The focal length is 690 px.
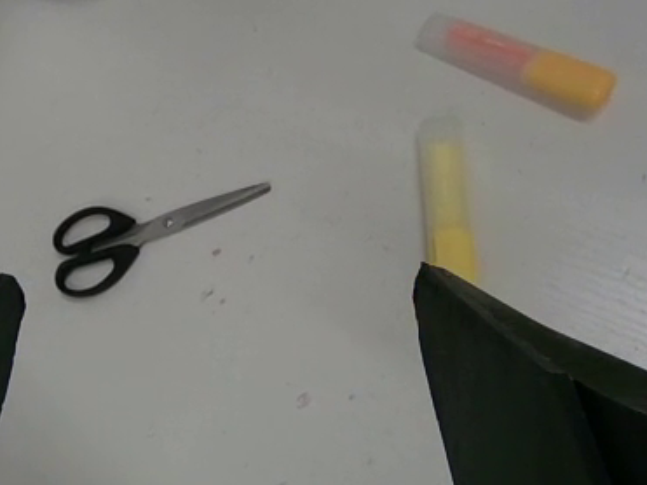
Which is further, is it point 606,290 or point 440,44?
point 440,44

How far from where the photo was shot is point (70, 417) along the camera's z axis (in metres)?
0.415

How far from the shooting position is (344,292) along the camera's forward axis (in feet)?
1.293

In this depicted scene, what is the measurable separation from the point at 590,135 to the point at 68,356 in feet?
1.103

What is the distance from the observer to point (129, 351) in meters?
0.420

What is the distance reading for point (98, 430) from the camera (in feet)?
1.333

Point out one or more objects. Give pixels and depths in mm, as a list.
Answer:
- yellow marker (447,208): 384 mm
- orange marker (520,63): 402 mm

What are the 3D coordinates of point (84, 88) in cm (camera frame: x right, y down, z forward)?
(-18.7, -12.1, 51.8)

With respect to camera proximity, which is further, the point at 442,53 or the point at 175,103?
the point at 175,103

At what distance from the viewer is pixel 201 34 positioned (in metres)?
0.502

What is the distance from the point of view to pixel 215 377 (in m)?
0.397

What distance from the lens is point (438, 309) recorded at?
138mm

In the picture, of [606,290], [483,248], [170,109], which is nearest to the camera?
[606,290]

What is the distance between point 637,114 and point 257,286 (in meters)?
0.229

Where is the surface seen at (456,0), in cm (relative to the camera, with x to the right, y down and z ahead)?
(8.5, -15.5, 44.5)

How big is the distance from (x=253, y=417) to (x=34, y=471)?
146 millimetres

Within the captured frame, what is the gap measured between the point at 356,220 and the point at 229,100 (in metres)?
0.135

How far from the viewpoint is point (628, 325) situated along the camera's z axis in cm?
34.7
